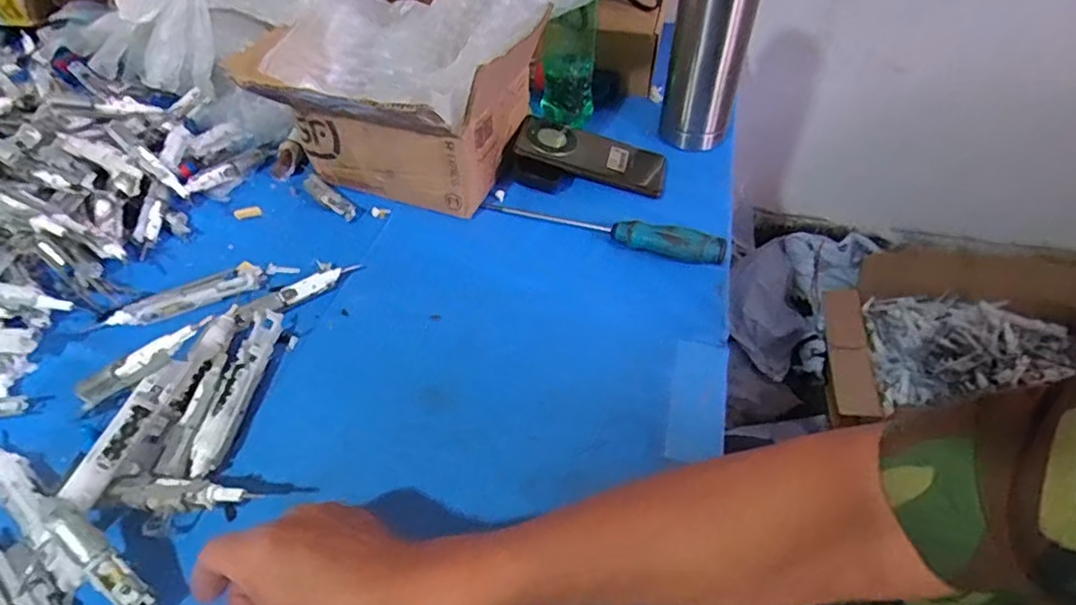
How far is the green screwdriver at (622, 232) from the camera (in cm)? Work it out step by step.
Edges: (484, 203), (723, 262)
Real size parallel to the image plane ~ 23.9 cm
Apparent size = sqrt((723 - 484)**2 + (262 - 203)**2) = 246 px
Focal length ~ 600 px
Depth = focal length * real size / apparent size = 600 * 23.9 / 246 = 58.3 cm
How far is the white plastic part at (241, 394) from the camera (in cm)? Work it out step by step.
Edges: (273, 310), (194, 478)
Real size parallel to the image plane ~ 14.3 cm
Apparent size = sqrt((273 - 194)**2 + (478 - 310)**2) = 186 px
Depth = focal length * real size / apparent size = 600 * 14.3 / 186 = 46.1 cm
